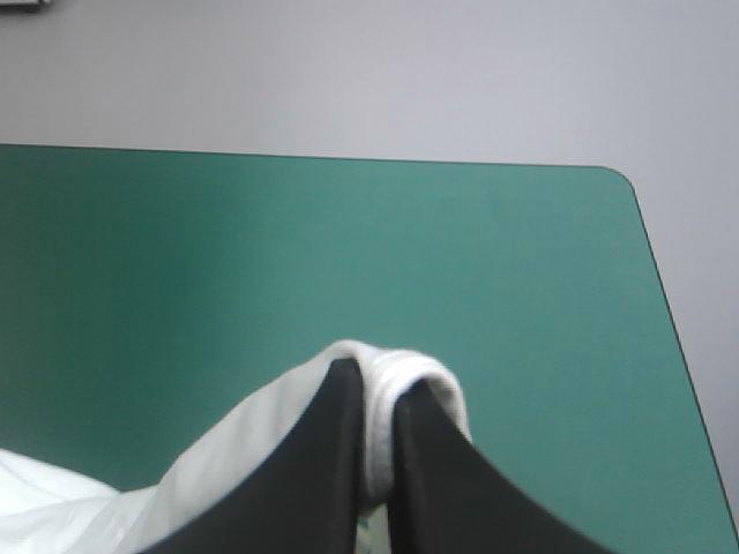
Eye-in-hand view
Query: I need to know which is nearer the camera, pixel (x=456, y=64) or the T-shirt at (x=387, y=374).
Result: the T-shirt at (x=387, y=374)
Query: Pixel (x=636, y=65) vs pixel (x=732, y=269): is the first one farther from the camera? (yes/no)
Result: yes
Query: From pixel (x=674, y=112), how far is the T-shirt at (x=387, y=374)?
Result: 68.2 cm
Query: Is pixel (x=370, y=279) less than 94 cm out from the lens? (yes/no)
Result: yes
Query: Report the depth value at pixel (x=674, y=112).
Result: 66.5 cm
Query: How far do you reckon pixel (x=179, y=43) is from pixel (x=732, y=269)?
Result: 66.3 cm
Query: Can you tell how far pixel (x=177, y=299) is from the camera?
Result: 51.5 cm
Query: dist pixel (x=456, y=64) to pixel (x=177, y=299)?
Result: 43.4 cm
